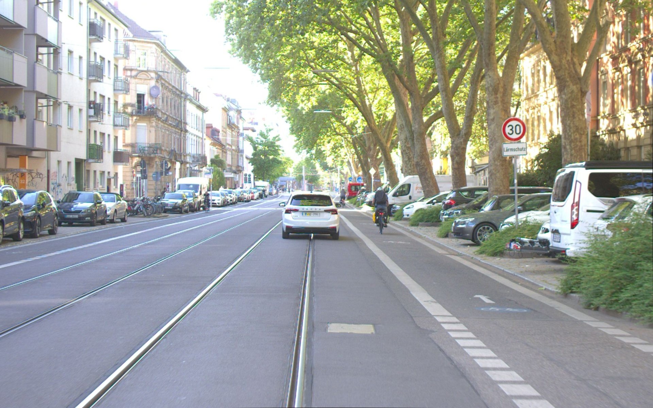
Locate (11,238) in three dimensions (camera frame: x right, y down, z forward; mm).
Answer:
(-8926, 1091, 33216)

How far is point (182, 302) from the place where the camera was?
50.6ft

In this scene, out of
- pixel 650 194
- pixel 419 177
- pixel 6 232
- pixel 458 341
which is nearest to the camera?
pixel 458 341

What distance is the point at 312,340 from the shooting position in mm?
11787

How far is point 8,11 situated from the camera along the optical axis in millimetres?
50469

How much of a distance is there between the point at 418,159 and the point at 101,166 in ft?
73.3

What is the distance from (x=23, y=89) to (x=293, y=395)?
4922 centimetres

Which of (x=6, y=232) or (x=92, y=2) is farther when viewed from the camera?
(x=92, y=2)

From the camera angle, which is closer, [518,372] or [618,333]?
[518,372]

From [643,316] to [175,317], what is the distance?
5.66m

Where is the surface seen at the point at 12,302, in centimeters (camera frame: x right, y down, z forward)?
(-405, 132, 1515)

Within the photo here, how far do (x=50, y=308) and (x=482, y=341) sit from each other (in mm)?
5643

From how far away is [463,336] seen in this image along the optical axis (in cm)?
1224

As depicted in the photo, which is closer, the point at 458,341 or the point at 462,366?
the point at 462,366

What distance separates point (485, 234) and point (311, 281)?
1462cm

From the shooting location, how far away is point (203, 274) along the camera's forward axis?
65.0 ft

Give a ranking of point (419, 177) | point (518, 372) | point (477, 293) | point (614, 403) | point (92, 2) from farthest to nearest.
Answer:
1. point (92, 2)
2. point (419, 177)
3. point (477, 293)
4. point (518, 372)
5. point (614, 403)

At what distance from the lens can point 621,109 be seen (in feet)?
218

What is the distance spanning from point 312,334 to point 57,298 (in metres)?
5.16

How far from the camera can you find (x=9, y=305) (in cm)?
1477

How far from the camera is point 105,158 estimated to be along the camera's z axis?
254 ft

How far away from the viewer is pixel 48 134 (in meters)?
57.9

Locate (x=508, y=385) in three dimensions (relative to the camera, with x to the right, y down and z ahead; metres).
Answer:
(1.44, 1.45, 9.12)
